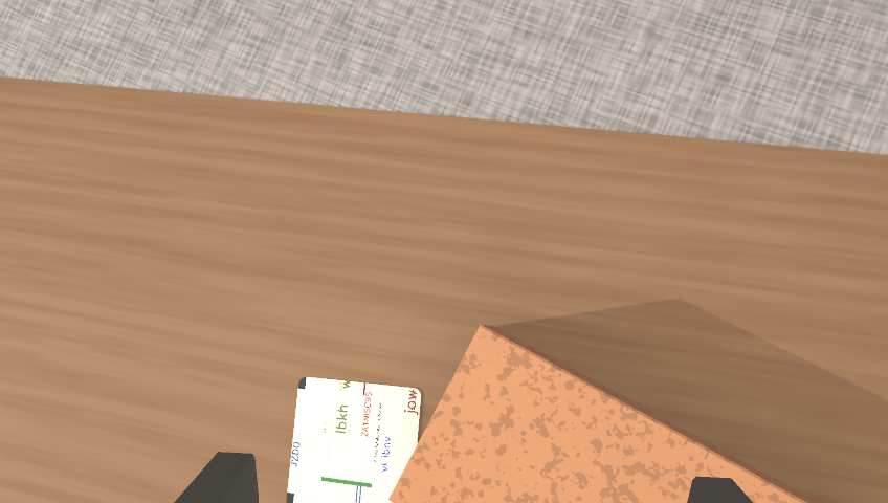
In the pointing direction, the distance still to close between the jaws and the card at pixel [351, 440] is eleven centimetres.
Counting only the direction the gripper points, the spot at [365, 233] is ahead of the jaw tips by fifteen centimetres.
Counting only the direction the gripper points, the spot at [165, 471] is ahead of the jaw tips by eleven centimetres.
I need to move sideways to line up with the spot at [165, 471], and the move is thirteen centimetres to the left.
